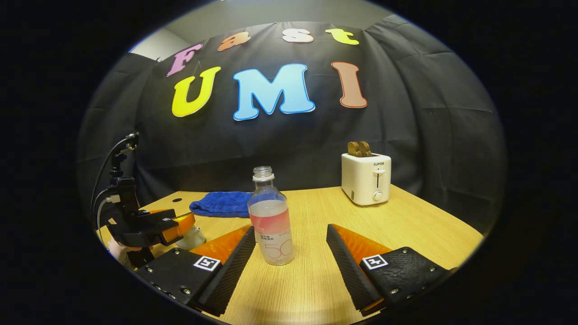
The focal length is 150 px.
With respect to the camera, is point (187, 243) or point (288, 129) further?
point (288, 129)

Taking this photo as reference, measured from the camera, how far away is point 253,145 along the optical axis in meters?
0.63

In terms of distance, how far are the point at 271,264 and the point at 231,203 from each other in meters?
0.30

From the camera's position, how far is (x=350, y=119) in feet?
1.85

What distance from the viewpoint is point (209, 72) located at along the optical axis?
1.935 ft

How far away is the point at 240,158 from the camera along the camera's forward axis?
642 millimetres

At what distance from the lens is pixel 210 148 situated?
0.65m

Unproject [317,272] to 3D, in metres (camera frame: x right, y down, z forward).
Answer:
(0.045, 0.190, 0.168)

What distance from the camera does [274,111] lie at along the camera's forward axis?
594 mm

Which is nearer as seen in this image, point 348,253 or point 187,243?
point 348,253

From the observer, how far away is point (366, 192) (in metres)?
0.35

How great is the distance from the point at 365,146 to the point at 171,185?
108.3cm

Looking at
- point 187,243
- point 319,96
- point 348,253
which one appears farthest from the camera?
point 319,96

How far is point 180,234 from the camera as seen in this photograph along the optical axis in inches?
6.35

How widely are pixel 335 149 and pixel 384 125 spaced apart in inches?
11.18

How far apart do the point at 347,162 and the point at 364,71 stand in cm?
57.2

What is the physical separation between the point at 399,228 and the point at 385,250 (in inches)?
9.49

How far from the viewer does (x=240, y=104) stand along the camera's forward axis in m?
0.60

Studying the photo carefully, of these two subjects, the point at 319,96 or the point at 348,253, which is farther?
the point at 319,96

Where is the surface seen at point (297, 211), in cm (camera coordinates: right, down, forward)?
(2.5, 15.6, 41.9)

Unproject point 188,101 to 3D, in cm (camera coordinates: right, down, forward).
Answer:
(-59.7, -43.6, 61.6)

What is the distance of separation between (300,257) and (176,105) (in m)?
1.04

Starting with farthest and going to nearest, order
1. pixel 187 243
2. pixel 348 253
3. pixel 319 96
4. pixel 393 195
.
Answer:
1. pixel 319 96
2. pixel 393 195
3. pixel 187 243
4. pixel 348 253
